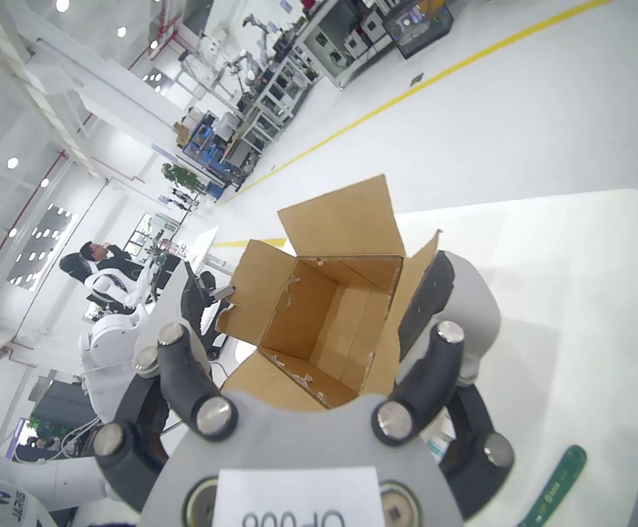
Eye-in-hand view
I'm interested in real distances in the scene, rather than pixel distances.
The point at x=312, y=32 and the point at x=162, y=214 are 557 centimetres apart.
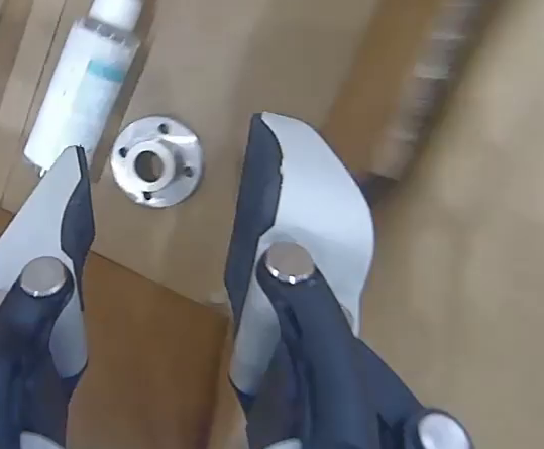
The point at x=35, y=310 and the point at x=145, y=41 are 23 centimetres apart.
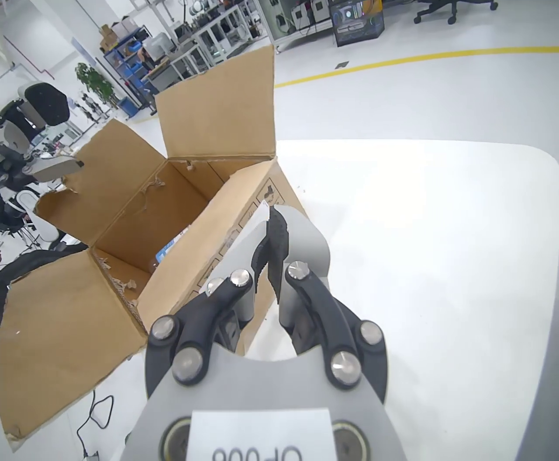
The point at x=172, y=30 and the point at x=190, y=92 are 567 centimetres apart.
